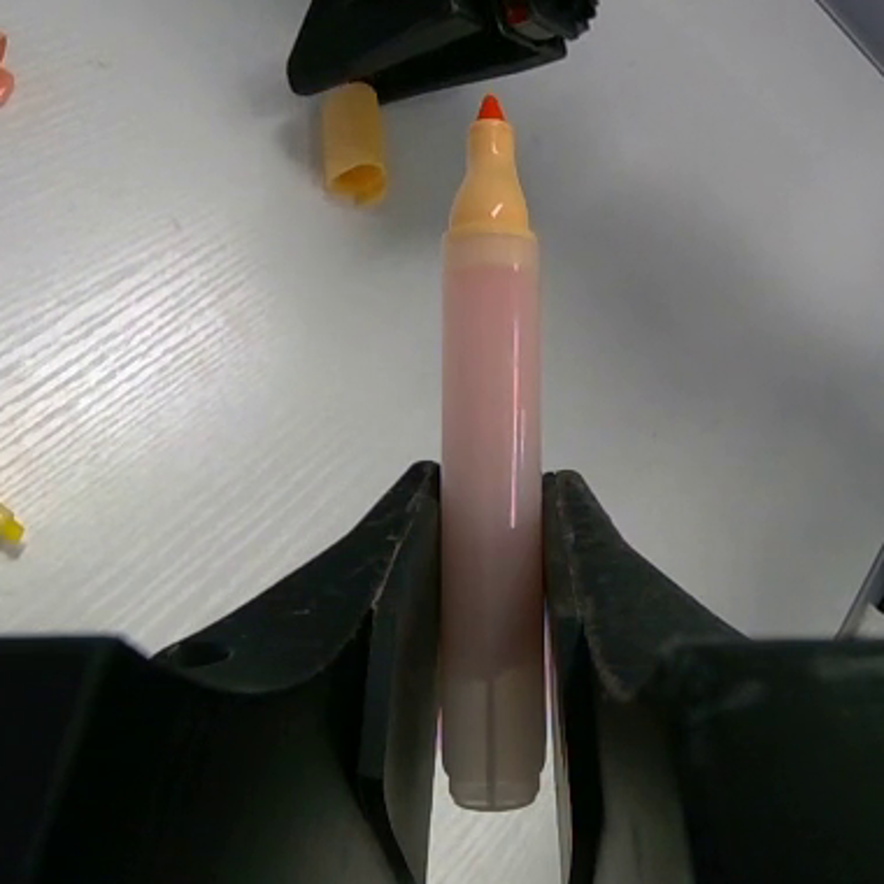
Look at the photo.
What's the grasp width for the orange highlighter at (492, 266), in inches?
0.5 inches
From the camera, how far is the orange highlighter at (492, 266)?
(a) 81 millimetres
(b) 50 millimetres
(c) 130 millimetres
(c)
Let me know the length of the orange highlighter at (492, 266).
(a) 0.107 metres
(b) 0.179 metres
(a)
